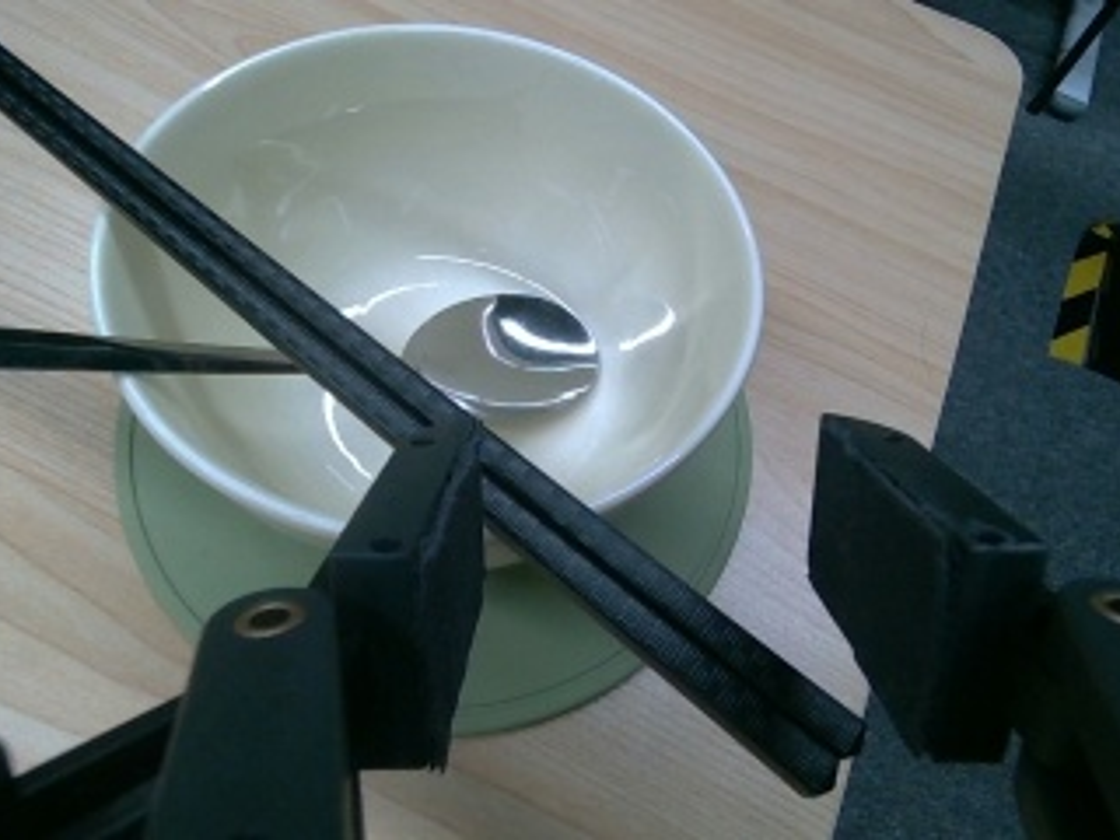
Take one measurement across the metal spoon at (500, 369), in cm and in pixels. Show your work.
Actual span ≈ 2.8 cm
Endpoints: (500, 295), (500, 411)
Apparent span = 411 − 295 = 116 px
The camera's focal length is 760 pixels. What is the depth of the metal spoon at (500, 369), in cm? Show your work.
Depth = focal length × actual span ÷ apparent span = 760 × 2.8 ÷ 116 = 18.3 cm
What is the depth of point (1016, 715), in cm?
7.0
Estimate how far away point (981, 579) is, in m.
0.068
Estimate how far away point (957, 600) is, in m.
0.069
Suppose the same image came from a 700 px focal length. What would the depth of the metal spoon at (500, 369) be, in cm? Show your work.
Depth = focal length × actual span ÷ apparent span = 700 × 2.8 ÷ 116 = 16.9 cm
